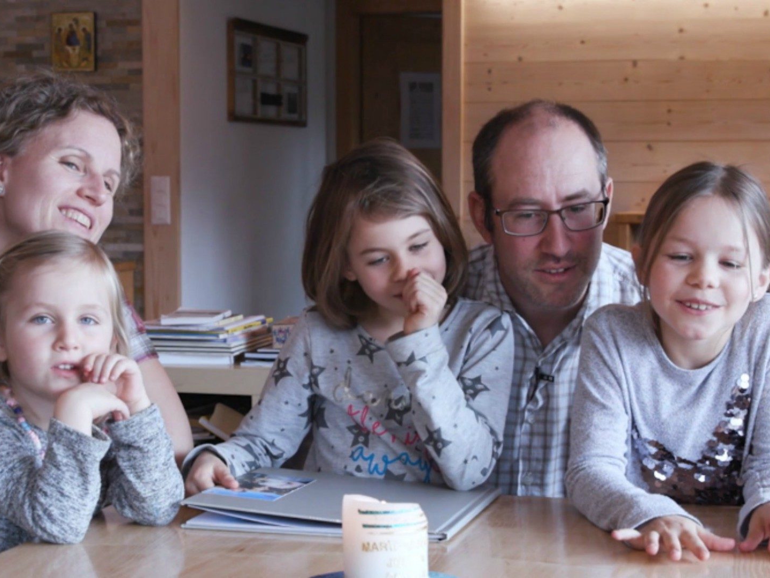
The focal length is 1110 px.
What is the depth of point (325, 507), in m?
1.381
